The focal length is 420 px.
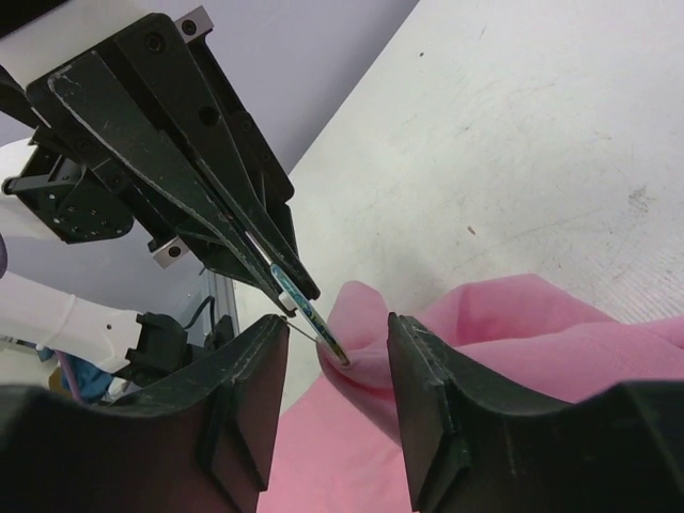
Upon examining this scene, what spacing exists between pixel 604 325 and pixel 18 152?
407mm

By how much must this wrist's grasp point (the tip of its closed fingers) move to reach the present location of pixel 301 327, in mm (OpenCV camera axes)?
(-43, 70, 368)

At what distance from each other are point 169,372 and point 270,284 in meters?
0.435

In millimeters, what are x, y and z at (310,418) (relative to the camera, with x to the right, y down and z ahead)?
(-30, 170, 435)

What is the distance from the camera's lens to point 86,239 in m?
0.308

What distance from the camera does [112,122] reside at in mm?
158

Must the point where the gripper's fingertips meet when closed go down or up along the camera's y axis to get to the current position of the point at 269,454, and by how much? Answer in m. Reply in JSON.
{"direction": "down", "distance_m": 0.038}

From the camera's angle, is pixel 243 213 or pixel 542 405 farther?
pixel 243 213

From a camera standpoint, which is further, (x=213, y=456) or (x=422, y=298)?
(x=422, y=298)

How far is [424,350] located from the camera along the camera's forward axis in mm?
107

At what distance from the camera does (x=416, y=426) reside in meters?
0.103

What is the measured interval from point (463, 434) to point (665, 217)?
277 mm

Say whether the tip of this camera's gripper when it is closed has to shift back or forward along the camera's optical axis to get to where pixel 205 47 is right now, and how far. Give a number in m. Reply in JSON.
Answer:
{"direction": "forward", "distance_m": 0.039}

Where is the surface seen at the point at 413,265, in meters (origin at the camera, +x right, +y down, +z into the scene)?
(0.072, 0.010, 0.415)

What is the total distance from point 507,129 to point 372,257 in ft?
0.609

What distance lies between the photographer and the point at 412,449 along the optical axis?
109 mm

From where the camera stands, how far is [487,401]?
7.2 cm

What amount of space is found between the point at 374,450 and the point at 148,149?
11.97 inches

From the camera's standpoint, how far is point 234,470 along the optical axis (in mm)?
82

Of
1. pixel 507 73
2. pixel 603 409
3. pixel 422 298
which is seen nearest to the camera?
pixel 603 409

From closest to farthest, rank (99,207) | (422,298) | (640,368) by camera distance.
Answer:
(640,368) < (99,207) < (422,298)

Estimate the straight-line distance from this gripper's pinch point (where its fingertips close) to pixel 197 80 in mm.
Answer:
103

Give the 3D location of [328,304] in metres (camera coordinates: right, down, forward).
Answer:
(-0.013, 0.057, 0.493)

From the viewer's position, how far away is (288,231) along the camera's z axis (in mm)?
203

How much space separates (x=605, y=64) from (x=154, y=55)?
348 mm

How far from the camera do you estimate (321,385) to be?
0.444 m

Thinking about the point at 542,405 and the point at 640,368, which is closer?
the point at 542,405
